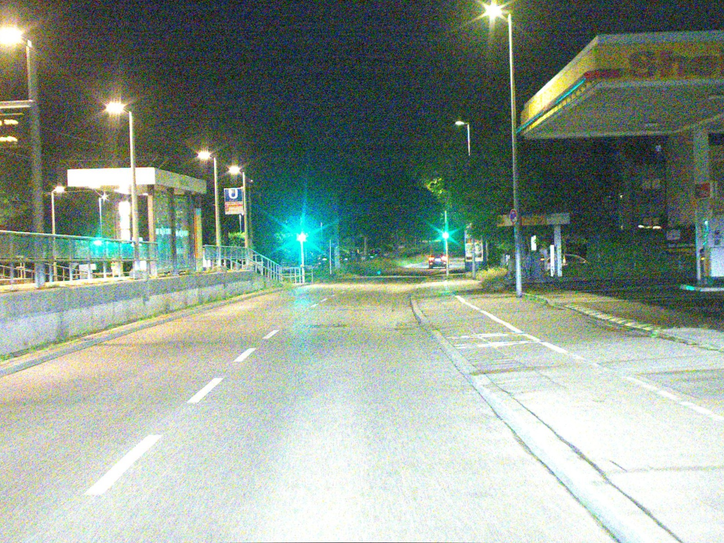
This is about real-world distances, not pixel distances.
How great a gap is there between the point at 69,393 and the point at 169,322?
17.3 metres

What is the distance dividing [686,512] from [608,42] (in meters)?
24.9

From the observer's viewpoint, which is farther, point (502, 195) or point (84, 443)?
point (502, 195)

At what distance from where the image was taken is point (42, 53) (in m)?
26.5

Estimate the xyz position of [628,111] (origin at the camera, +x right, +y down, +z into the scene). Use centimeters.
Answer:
(674, -401, 3920)

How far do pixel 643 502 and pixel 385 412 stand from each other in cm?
657

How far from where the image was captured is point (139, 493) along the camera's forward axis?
9.90 meters

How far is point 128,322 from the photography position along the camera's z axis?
3212 centimetres

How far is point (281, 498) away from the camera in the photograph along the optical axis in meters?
9.63

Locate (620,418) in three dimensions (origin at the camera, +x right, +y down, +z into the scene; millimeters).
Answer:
(2063, 1170, 12403)

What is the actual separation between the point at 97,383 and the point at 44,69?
8.96 metres

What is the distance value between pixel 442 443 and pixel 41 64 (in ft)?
53.7

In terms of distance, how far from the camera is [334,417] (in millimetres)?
14378

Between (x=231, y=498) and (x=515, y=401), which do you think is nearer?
(x=231, y=498)

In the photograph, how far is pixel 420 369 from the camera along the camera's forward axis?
67.2 ft

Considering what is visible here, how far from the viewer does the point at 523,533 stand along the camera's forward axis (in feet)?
27.1

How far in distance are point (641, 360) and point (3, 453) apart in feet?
29.2

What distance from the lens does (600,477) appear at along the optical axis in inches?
375

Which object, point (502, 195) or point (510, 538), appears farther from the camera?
point (502, 195)

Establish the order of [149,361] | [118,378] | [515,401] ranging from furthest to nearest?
[149,361], [118,378], [515,401]

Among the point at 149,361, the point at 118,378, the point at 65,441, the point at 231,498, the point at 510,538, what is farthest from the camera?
the point at 149,361

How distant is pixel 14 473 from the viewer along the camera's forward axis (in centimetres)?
1104

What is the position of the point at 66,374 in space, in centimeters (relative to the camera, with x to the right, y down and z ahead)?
(-402, 139, 2103)
